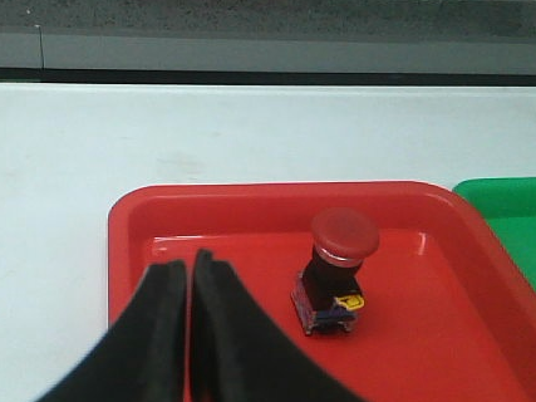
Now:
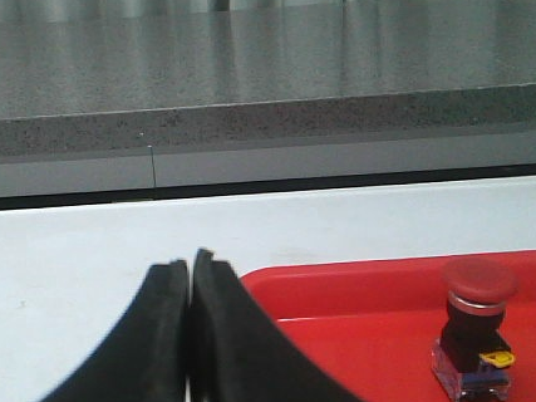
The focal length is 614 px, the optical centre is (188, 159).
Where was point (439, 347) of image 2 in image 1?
[301, 281]
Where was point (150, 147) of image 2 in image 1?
[37, 26]
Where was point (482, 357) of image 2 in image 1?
[336, 300]
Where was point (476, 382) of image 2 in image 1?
[327, 318]
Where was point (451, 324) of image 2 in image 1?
[313, 265]
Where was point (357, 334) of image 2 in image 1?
[230, 255]
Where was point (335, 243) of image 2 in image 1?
[222, 150]
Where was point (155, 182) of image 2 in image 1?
[39, 62]
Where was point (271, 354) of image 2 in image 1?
on the gripper
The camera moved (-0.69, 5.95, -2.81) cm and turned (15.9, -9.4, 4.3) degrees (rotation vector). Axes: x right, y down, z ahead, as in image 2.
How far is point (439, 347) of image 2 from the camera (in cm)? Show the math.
In image 1: (301, 281)
Lens distortion: small
Without the rotation = (301, 281) rotated by (-15.9, 9.4, -4.3) degrees = (445, 471)
Disparity in y = 471 - 347 = 124 px
Pixels from centre = 471 - 159 = 312 px
Depth = (focal length · move down - pixels from centre · move ahead) / disparity = (614 · 5.95 - 312 · (-2.81)) / 124 = (3653.3 - (-876.72)) / 124 = 4530.02 / 124 = 36.5 cm
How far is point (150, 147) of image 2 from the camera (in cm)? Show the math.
In image 1: (37, 26)
Lens distortion: small
Without the rotation = (37, 26) rotated by (-15.9, 9.4, -4.3) degrees = (140, 207)
Disparity in y = 207 - 147 = 60 px
Pixels from centre = 207 - 159 = 48 px
Depth = (focal length · move down - pixels from centre · move ahead) / disparity = (614 · 5.95 - 48 · (-2.81)) / 60 = (3653.3 - (-134.88)) / 60 = 3788.18 / 60 = 63.1 cm
